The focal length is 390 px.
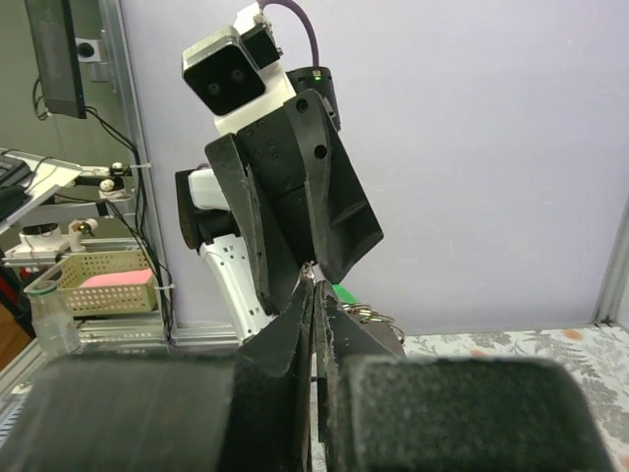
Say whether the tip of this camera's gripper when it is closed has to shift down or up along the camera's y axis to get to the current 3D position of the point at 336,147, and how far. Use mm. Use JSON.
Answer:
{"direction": "up", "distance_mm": 75}

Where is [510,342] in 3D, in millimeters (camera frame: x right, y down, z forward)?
(407, 216, 807)

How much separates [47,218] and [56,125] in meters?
1.837

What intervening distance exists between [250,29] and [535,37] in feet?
2.217

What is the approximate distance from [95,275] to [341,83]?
0.869 metres

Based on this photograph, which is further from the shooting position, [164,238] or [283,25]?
[164,238]

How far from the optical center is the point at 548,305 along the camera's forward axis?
907 millimetres

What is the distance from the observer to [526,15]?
0.677 m

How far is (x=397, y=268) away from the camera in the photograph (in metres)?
0.853

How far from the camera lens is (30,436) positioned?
3.0 centimetres

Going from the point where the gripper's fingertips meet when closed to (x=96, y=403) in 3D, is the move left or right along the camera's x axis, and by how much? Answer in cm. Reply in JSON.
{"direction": "left", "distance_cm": 1.8}

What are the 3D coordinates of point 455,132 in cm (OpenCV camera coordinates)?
(26.9, -21.2, 74.9)

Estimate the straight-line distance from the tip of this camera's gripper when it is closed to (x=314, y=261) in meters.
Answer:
0.103

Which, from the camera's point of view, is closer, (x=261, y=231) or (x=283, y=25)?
(x=261, y=231)

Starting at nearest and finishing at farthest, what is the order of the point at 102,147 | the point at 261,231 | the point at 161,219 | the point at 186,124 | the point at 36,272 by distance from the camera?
the point at 261,231 < the point at 186,124 < the point at 161,219 < the point at 36,272 < the point at 102,147

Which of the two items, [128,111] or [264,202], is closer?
[264,202]

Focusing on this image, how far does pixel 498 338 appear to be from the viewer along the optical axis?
81.9 centimetres

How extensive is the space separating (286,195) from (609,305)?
3.195 ft

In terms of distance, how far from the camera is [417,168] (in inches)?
30.43

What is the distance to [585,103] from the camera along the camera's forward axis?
73.8 centimetres

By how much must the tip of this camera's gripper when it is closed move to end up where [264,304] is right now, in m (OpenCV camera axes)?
(-0.024, 0.011, 0.032)

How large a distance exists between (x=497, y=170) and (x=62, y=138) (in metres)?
2.353

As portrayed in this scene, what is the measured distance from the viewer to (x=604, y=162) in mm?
783

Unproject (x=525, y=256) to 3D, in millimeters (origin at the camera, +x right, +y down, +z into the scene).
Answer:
(464, 35, 855)

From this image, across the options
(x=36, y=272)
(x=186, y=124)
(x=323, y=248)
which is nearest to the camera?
(x=323, y=248)

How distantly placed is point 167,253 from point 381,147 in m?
0.491

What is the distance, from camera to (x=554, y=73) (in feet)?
2.347
